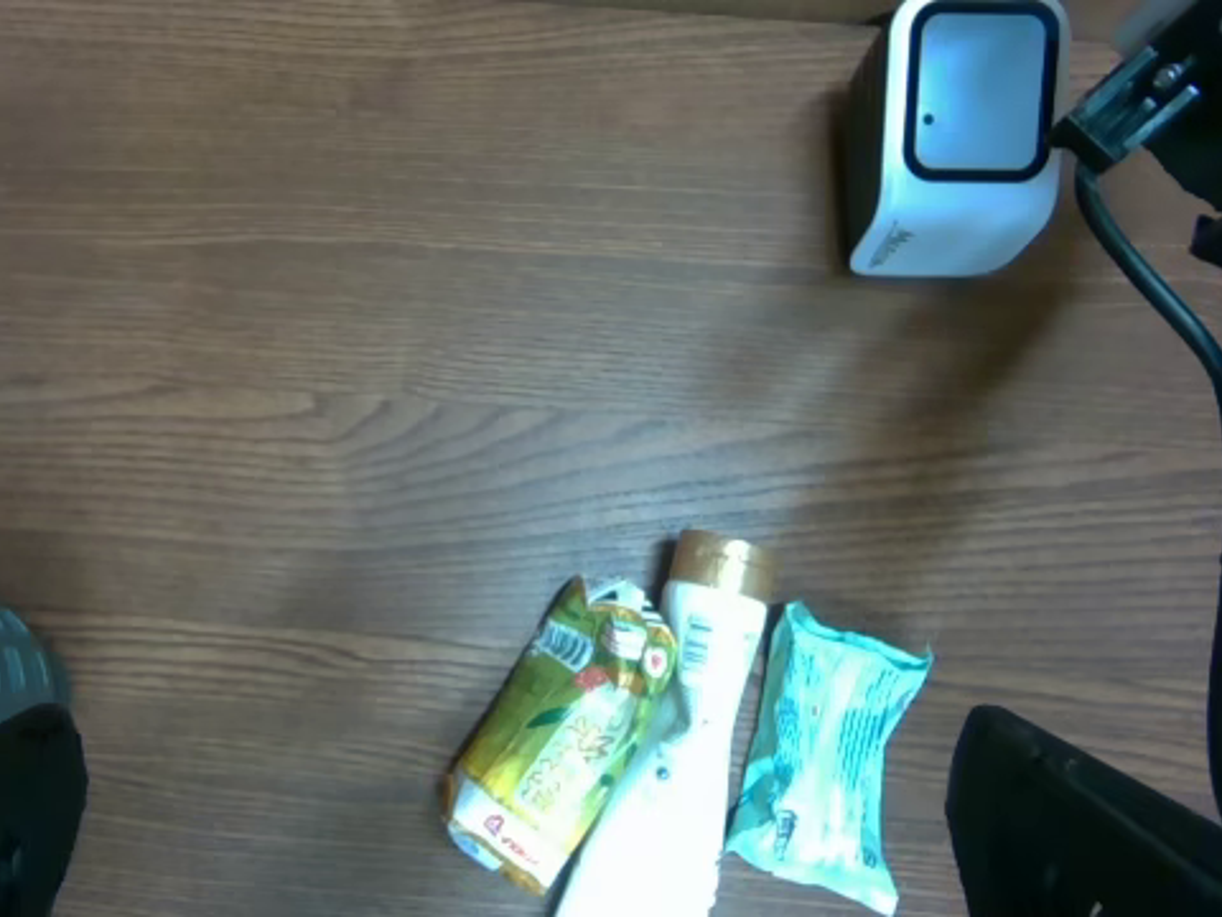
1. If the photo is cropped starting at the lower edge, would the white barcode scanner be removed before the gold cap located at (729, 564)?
no
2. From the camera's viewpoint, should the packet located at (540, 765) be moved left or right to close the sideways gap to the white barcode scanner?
right
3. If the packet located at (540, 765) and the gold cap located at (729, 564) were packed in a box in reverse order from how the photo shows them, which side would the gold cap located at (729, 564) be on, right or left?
left
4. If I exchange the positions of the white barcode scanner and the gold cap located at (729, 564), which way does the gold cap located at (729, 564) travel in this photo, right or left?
right
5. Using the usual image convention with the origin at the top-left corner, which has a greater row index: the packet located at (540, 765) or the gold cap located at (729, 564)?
the packet
